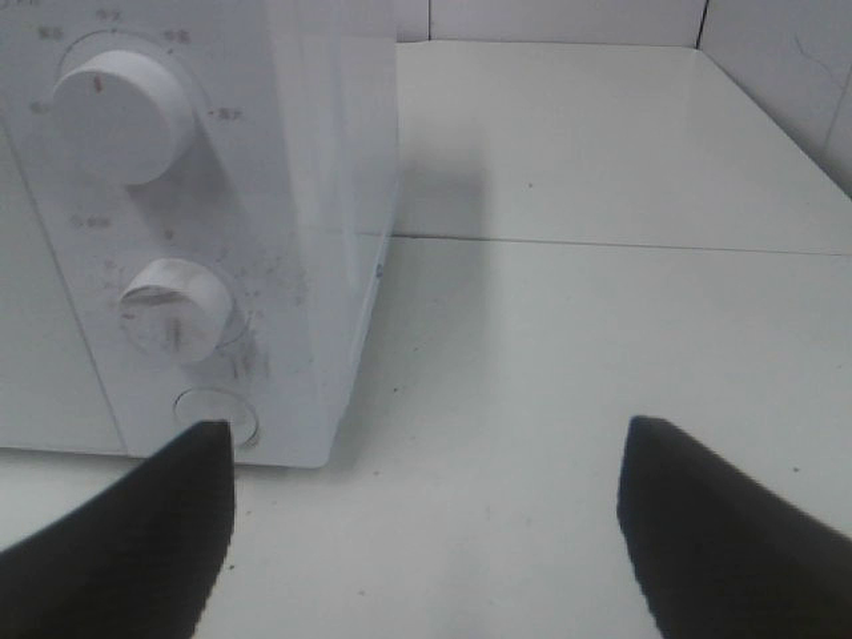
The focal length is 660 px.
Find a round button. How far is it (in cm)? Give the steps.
Location: (123, 109)
Edges: (72, 149), (179, 84)
Size in pixels = sqrt((179 - 72)^2 + (149 - 84)^2) = 125 px
Real size ≈ 3.8 cm
Distance from the camera = focal length * real size / size in pixels = 660 * 3.8 / 125 = 20.1 cm
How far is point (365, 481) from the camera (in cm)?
32.2
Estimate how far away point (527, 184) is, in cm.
61.7
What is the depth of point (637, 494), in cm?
11.3
